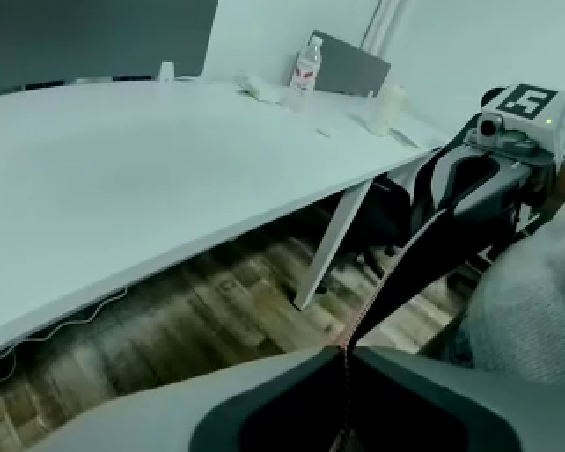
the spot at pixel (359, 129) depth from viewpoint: 33 in
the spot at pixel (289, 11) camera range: 33 in
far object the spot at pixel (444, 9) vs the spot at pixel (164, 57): the spot at pixel (444, 9)
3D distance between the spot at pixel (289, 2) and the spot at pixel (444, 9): 42 in
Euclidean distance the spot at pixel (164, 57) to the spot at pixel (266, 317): 38 in
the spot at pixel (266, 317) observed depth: 42 in
